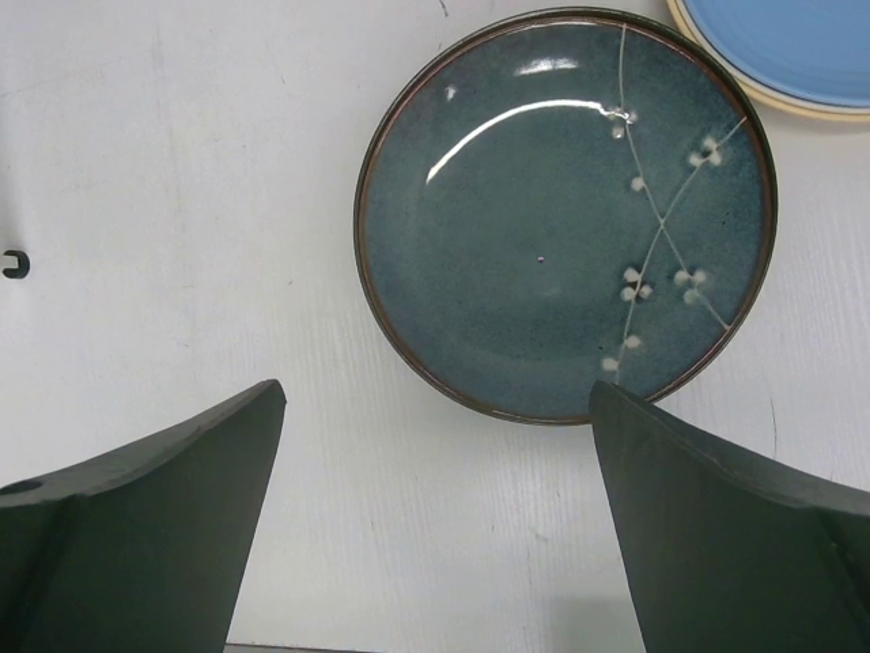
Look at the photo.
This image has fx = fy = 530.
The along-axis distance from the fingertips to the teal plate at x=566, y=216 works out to 6.2 inches.
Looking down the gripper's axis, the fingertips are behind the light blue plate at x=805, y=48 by 7.6 inches.
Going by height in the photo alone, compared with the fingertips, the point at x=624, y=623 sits lower.
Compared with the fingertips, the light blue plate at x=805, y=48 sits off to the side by 7.2 inches to the right.
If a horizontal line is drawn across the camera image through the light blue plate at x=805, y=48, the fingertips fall below it.
